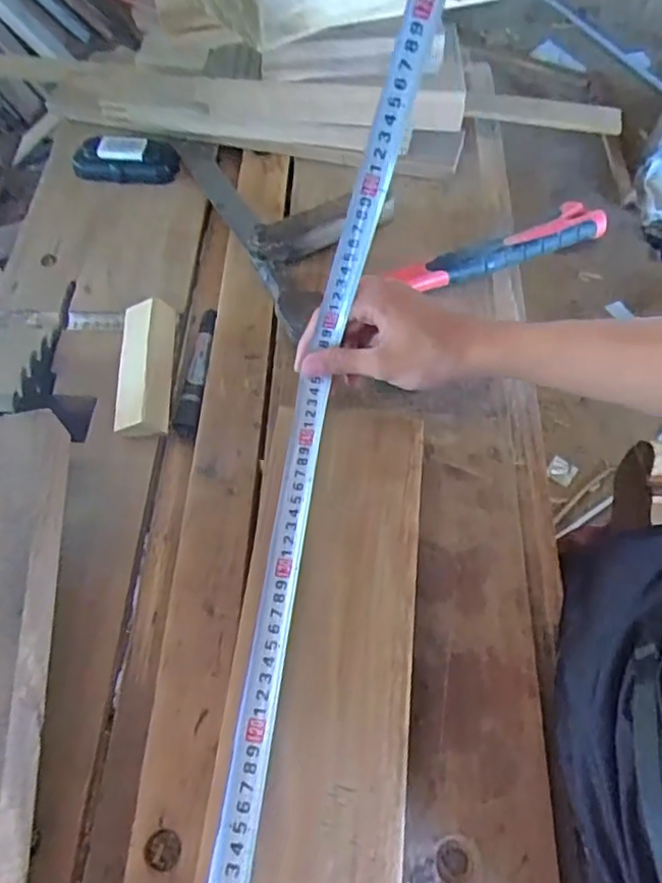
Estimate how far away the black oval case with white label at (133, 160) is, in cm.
66.9
